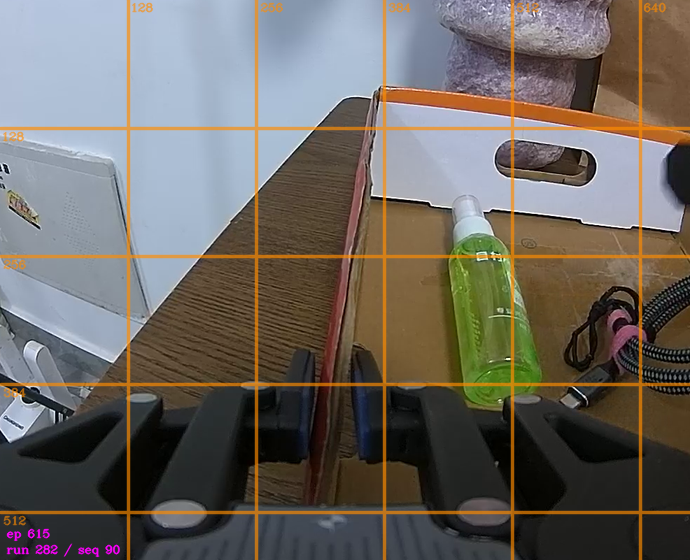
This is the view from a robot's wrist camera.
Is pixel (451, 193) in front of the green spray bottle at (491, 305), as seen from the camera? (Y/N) N
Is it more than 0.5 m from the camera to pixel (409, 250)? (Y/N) N
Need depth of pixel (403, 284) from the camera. The camera is 0.269 m from pixel (403, 284).
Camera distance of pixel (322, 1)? Somewhere near 0.449 m.
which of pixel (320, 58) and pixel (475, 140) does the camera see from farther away It would be pixel (320, 58).
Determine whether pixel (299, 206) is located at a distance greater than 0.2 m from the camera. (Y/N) Y
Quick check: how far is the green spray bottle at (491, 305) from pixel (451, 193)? About 0.119 m, straight-line.
